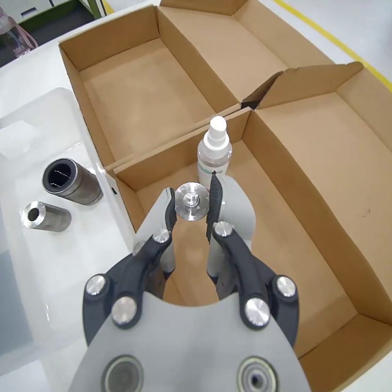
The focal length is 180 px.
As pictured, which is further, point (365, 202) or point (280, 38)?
point (280, 38)

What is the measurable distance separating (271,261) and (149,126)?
11.83 inches

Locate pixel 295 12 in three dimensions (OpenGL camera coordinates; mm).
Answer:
(843, 1547, -1288)

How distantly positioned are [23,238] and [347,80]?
2.037 ft

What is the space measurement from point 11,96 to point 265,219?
23.57 inches

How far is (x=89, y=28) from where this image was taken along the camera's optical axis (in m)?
0.32

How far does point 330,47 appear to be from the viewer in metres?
1.16

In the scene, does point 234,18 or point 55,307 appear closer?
point 55,307

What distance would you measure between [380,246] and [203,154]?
23.5 cm

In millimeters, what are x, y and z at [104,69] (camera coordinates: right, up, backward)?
(-202, 277, -367)

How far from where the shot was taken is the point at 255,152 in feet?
0.94

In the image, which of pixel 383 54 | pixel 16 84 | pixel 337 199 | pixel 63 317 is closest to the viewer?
pixel 337 199

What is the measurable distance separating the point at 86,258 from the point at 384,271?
1.262 ft

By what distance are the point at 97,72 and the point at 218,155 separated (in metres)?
0.38

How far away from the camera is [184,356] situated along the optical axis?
0.05 metres

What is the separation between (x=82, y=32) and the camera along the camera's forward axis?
12.32 inches

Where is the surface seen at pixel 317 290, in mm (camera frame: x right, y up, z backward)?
(166, -130, -236)

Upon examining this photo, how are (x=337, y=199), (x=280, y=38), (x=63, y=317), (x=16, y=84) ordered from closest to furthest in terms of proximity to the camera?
(x=337, y=199) < (x=63, y=317) < (x=280, y=38) < (x=16, y=84)

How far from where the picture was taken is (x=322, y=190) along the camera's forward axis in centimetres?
20.8

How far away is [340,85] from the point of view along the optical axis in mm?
291

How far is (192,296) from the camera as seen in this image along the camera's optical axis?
0.796ft

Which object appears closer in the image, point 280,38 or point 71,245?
point 71,245

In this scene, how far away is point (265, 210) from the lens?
10.61 inches
